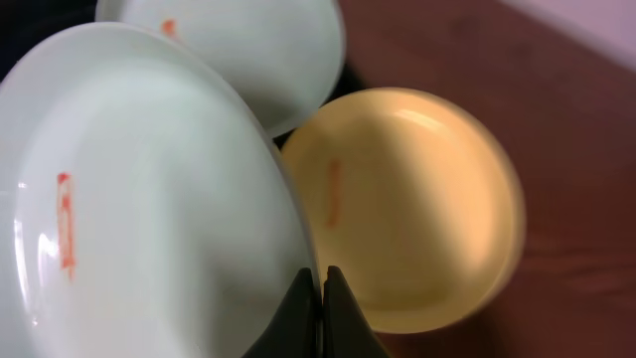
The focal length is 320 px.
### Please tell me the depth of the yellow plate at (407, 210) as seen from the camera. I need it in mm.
Roughly 268 millimetres.

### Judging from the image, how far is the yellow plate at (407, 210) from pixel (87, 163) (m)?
My estimate is 0.220 metres.

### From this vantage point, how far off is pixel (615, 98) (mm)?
420 millimetres or so.

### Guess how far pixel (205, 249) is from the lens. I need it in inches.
About 4.8 inches.

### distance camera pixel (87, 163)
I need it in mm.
Around 138 millimetres.

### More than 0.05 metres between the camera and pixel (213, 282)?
yes

